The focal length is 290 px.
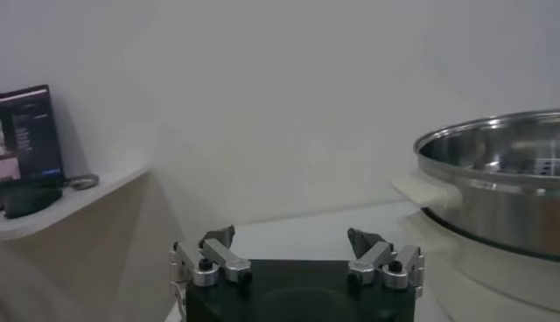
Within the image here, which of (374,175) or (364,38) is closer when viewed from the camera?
(364,38)

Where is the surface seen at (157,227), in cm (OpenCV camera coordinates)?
(-35.7, 18.8, 82.1)

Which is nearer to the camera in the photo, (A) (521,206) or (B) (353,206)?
(A) (521,206)

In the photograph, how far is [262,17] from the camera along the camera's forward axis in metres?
0.672

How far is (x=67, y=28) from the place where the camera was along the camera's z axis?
28.40 inches

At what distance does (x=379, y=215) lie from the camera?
26.26 inches

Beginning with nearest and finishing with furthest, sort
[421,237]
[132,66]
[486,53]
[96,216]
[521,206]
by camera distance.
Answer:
[521,206] → [421,237] → [486,53] → [132,66] → [96,216]

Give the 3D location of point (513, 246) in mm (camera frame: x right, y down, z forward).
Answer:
(199, 72, 244)

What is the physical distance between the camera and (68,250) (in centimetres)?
86.8

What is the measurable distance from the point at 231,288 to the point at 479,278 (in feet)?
0.883

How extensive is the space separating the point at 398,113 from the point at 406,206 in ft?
0.732

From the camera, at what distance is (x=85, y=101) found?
75.9cm

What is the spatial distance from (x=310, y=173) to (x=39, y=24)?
78.6cm

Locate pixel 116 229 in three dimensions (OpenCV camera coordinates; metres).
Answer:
(-0.481, 0.197, 0.835)

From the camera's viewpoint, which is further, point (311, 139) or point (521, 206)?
point (311, 139)

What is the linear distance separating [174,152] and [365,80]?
0.519 metres

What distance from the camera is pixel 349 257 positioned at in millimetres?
542

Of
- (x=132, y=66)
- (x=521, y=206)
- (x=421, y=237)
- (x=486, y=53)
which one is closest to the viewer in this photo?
(x=521, y=206)

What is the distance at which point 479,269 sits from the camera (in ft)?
0.919

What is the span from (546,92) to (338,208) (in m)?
0.539

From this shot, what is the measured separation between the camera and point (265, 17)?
0.670 metres

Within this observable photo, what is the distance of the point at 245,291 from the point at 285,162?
0.606 m

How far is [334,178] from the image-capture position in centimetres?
73.7
